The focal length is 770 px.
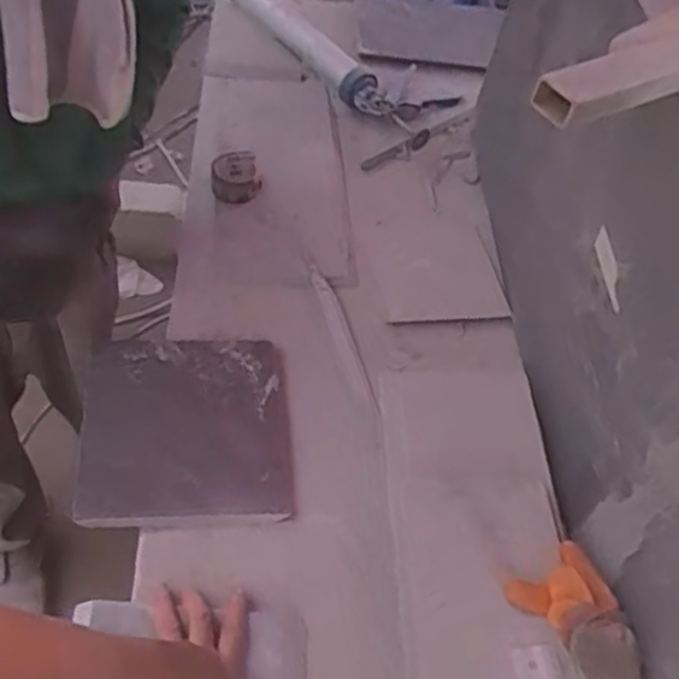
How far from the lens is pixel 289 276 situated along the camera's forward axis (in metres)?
1.03

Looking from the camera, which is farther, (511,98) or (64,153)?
(511,98)

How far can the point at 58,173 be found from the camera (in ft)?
2.57

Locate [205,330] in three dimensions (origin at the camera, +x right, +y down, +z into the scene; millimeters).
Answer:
(-173, -12, 980)

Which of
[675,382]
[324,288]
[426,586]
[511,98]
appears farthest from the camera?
[511,98]

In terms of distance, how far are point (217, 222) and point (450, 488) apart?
20.61 inches

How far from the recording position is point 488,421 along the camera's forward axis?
2.808ft

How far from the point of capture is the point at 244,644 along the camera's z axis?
2.343ft

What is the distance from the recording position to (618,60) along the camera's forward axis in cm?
62.1

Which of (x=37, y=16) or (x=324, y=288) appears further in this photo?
(x=324, y=288)

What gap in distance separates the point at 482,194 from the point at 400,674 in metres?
0.80

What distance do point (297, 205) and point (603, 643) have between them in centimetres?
65.4

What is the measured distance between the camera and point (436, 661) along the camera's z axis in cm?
68.8

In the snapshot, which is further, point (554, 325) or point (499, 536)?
point (554, 325)

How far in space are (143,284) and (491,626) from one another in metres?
1.61

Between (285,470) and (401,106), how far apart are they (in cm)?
69.8

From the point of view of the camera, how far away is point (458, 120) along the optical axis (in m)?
1.31

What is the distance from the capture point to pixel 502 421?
2.785 feet

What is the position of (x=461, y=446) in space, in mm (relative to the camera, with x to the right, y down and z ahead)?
(132, 115, 845)

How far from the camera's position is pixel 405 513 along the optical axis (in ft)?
2.59

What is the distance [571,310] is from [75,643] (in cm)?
61.8

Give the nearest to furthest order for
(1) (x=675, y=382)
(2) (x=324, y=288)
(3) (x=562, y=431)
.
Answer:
1. (1) (x=675, y=382)
2. (3) (x=562, y=431)
3. (2) (x=324, y=288)

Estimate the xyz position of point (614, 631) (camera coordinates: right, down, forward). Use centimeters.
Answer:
(22.5, 23.9, 64.7)
